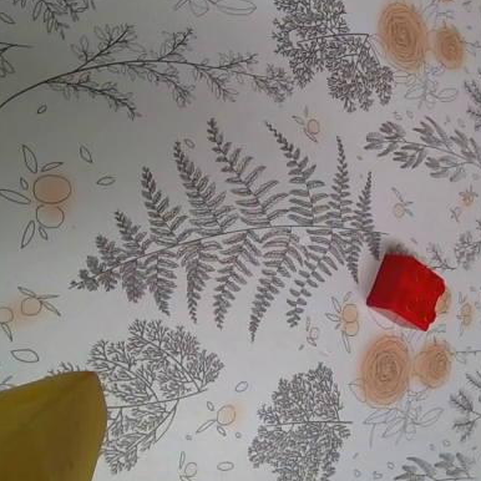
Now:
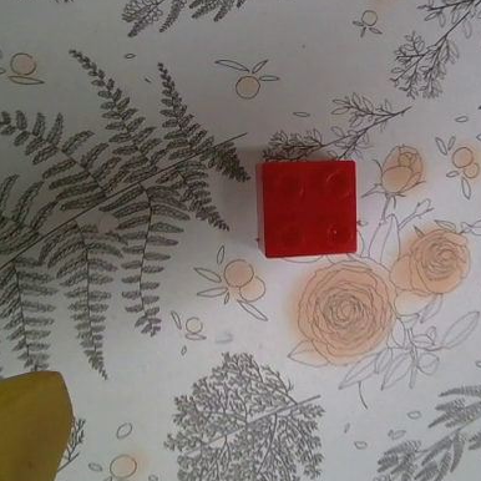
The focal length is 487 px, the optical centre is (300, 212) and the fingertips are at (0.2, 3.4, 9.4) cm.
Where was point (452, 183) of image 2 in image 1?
[457, 322]
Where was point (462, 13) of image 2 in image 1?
out of view
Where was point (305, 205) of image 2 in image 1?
[417, 290]
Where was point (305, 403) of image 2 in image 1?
[343, 423]
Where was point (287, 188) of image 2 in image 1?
[414, 275]
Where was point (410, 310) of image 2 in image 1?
[414, 389]
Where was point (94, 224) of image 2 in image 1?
[298, 236]
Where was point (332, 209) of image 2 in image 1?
[427, 300]
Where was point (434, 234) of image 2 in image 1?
[440, 347]
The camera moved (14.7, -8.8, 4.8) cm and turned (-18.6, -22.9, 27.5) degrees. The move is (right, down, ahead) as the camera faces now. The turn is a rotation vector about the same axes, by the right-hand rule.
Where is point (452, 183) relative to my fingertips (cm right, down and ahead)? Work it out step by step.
In image 1: (457, 322)
Lens distortion: small
Without the rotation = (457, 322) rotated by (18.6, 22.9, -27.5) degrees = (719, 9)
Parallax in x = 719 - 452 = 267 px
Pixels from centre = 719 - 300 = 419 px
Depth = (focal length * move right - pixels from centre * move ahead) / parallax = (487 * 14.7 - 419 * 4.8) / 267 = (7158.9 - 2011.2) / 267 = 5147.7 / 267 = 19.3 cm
Right of the camera = (x - centre x) * depth / focal length = (452 - 300) * 19.3 / 487 = 6.0 cm
Down from the camera = (y - centre y) * depth / focal length = (183 - 212) * 19.3 / 487 = -1.1 cm
From the fingertips = (right, down, depth) - fingertips = (6.0, -1.1, 19.3) - (0.2, 3.4, 9.4) = (5.8, -4.5, 9.9) cm
Between the fingers? no
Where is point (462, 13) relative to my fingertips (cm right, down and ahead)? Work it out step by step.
In image 1: out of view, so can't triangulate
Depth ≈ 18.6 cm
Right of the camera = (x - centre x) * depth / focal length = (462 - 300) * 18.6 / 487 = 6.2 cm
Down from the camera = (y - centre y) * depth / focal length = (13 - 212) * 18.6 / 487 = -7.6 cm
From the fingertips = (right, down, depth) - fingertips = (6.2, -7.6, 18.6) - (0.2, 3.4, 9.4) = (6.0, -11.0, 9.2) cm
Between the fingers? no
